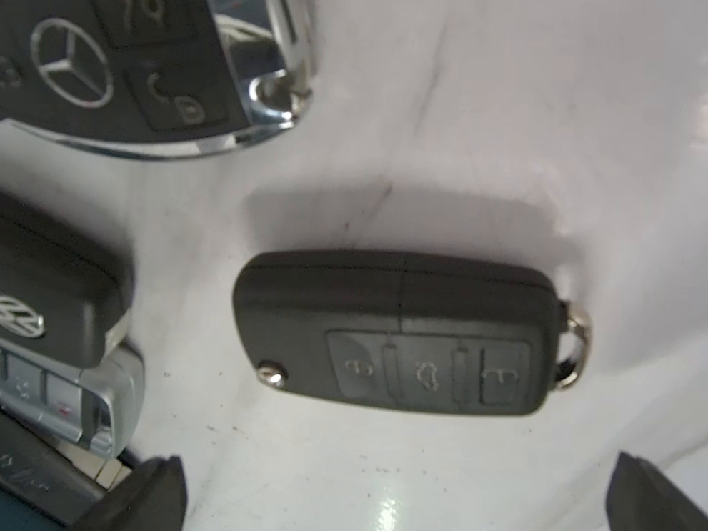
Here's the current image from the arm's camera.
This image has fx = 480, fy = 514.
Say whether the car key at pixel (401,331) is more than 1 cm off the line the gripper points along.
Yep

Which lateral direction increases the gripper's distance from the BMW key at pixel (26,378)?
Right

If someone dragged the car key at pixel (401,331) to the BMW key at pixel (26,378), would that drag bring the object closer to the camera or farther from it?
Farther

